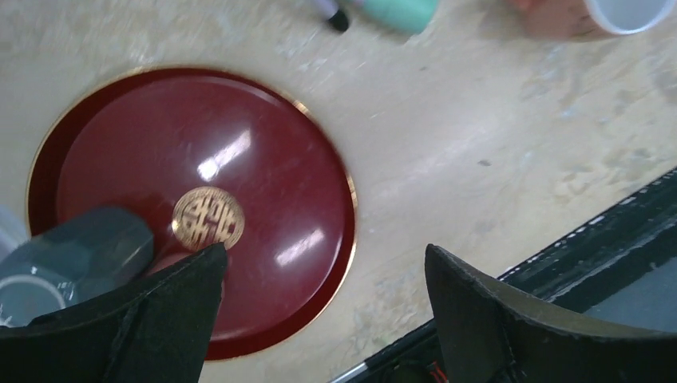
In this photo, is the gripper on the right or the left side of the small orange mug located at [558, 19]?
=> left
Keeping the small orange mug where it is, which way must the red plate located at [184, 145] be moved to reach it, right or left?
=> right
To get the small orange mug to the red plate located at [184, 145], which way does it have to go in the frame: down or up?
=> down
If the gripper were moved 44 cm forward, would its fingertips stop short of the small orange mug? (Y/N)
=> N
Suppose the gripper extends 10 cm forward. Do the fingertips end up short of the point level with the red plate located at [184, 145]? (Y/N)
=> Y
